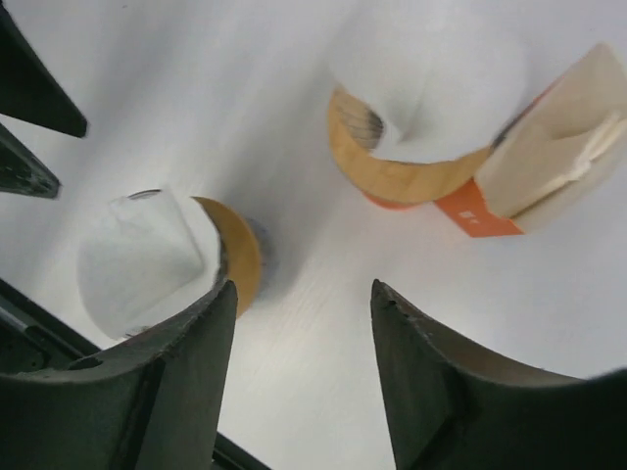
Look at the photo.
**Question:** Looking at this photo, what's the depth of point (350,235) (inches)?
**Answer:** 16.3

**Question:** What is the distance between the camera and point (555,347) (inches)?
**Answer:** 14.7

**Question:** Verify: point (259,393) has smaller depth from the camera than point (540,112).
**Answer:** No.

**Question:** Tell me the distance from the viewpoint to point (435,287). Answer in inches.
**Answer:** 15.6

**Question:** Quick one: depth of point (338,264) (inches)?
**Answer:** 16.3

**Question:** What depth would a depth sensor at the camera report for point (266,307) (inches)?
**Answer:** 16.6

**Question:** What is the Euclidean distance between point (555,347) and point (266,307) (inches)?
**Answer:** 11.6

